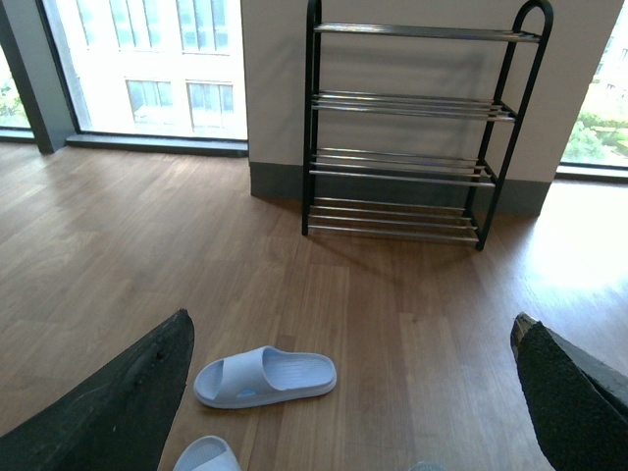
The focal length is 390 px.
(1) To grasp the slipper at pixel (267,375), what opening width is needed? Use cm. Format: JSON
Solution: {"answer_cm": 9.0}
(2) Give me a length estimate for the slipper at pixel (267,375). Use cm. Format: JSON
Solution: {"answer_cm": 23.6}
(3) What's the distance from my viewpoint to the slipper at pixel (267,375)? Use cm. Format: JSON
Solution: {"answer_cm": 65.9}
